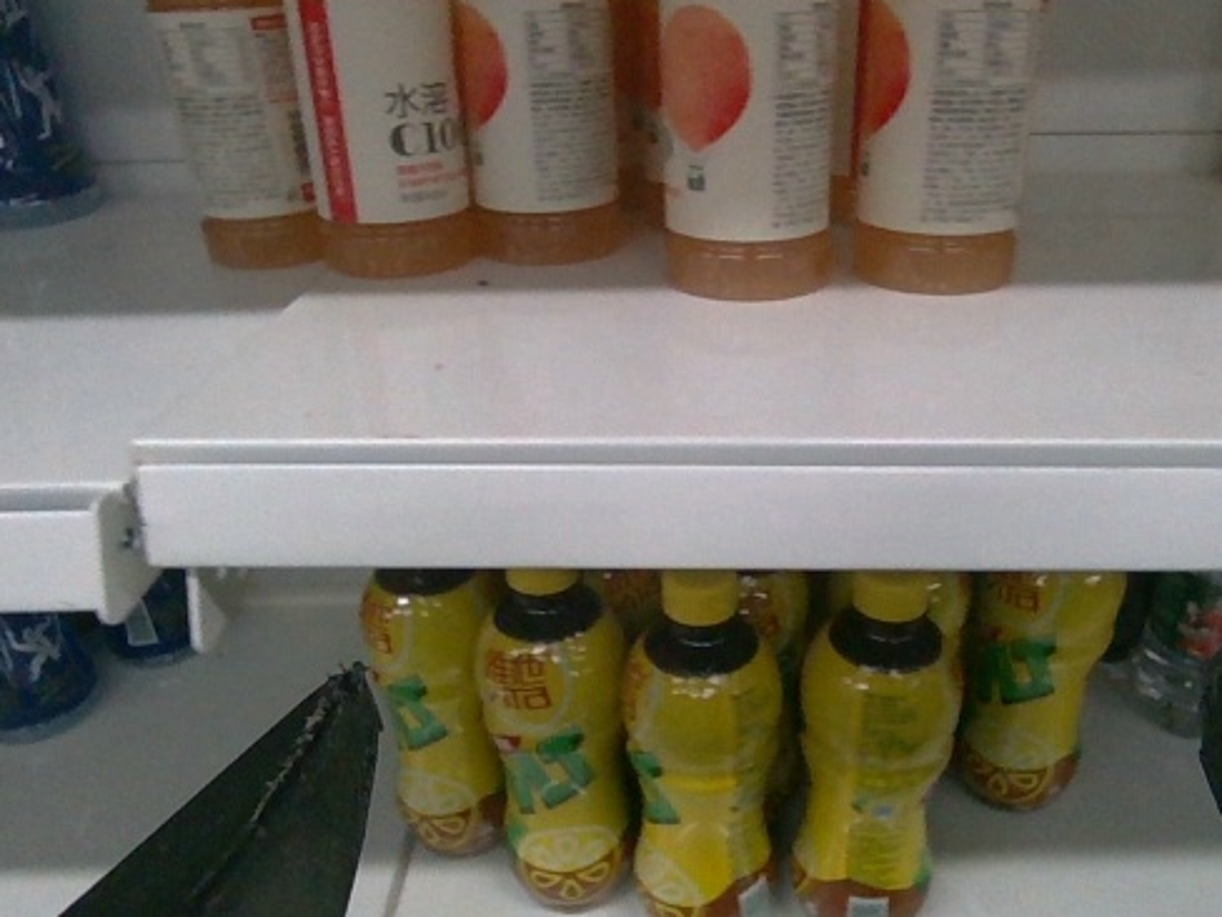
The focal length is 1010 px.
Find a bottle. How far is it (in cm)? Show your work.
Location: (699, 675)
Edges: (632, 761), (772, 761)
Apparent span = 772 − 632 = 140 px
Physical span ≈ 5.9 cm
Distance from the camera = focal length × physical span ÷ apparent span = 1010 × 5.9 ÷ 140 = 42.6 cm
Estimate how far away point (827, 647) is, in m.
0.414
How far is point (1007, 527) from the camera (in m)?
0.274
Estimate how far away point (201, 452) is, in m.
0.275
